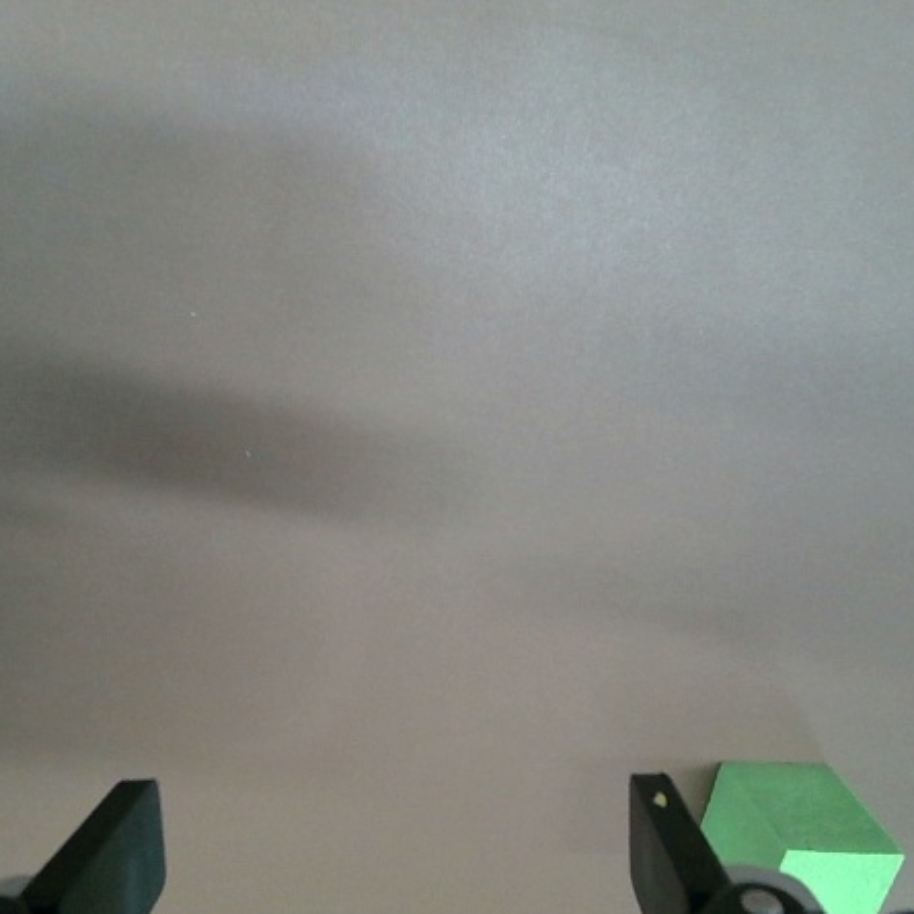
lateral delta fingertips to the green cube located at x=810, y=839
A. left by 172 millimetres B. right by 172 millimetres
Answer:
B
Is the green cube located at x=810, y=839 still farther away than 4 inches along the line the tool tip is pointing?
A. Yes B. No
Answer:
A
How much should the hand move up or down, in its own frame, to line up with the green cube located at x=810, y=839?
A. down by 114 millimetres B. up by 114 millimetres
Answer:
A
